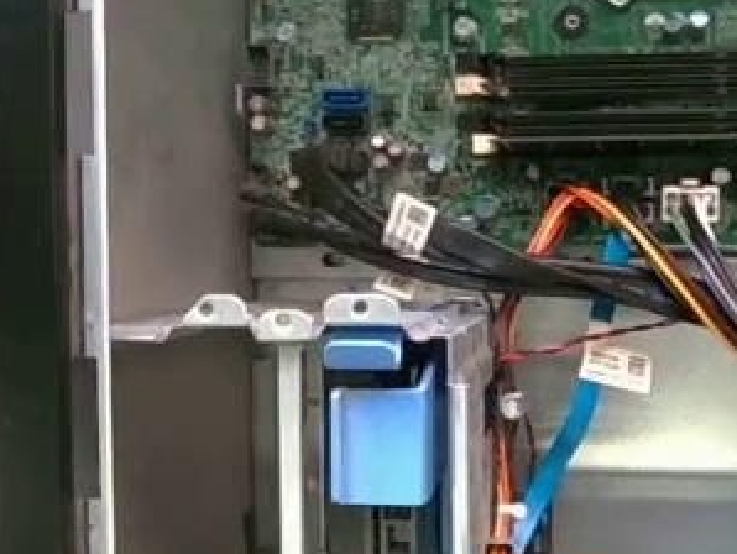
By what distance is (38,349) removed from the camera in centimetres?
22.1

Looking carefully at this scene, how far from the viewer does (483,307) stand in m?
0.30

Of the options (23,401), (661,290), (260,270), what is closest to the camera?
(23,401)

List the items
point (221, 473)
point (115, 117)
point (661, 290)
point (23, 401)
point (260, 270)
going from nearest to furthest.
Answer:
1. point (23, 401)
2. point (115, 117)
3. point (661, 290)
4. point (221, 473)
5. point (260, 270)

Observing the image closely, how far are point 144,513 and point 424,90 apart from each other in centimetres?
17.3

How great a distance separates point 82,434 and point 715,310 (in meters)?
0.18

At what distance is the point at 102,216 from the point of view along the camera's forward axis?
0.22 metres

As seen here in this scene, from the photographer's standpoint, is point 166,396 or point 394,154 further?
point 394,154

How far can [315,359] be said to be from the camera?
0.757 ft

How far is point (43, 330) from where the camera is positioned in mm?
220

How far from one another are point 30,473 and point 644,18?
24.6cm

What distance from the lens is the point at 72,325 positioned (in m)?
0.22

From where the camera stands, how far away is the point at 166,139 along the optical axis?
305 millimetres

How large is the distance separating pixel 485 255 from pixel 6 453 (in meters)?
0.14

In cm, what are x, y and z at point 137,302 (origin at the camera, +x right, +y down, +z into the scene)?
(-6.4, 0.7, 28.5)

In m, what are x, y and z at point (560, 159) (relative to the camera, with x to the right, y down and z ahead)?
(0.068, -0.042, 0.344)

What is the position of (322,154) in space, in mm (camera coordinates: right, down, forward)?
(-14, -39, 314)

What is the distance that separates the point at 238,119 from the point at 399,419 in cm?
17.6

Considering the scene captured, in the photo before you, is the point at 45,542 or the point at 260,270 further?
the point at 260,270

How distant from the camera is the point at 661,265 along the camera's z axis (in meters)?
0.29

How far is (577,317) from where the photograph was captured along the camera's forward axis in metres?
0.35

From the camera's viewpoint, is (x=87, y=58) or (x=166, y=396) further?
(x=166, y=396)

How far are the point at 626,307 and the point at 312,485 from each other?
0.423ft
